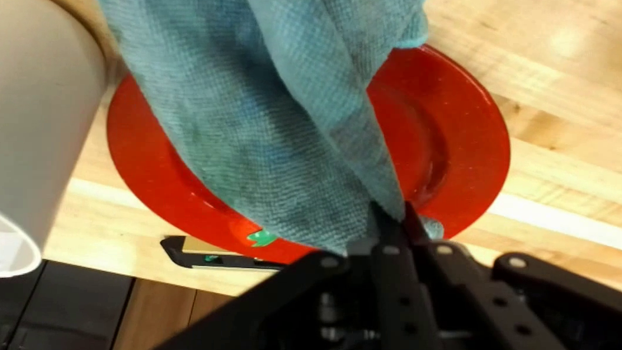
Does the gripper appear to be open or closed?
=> The gripper appears to be closed, pinching part of the cloth.
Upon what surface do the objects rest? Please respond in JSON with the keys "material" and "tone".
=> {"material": "wood", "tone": "light"}
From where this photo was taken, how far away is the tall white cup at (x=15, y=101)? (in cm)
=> 18.7
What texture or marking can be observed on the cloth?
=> The cloth has a fine woven texture with some darker, discoloured patches.
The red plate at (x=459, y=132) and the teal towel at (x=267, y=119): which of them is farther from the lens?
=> red plate
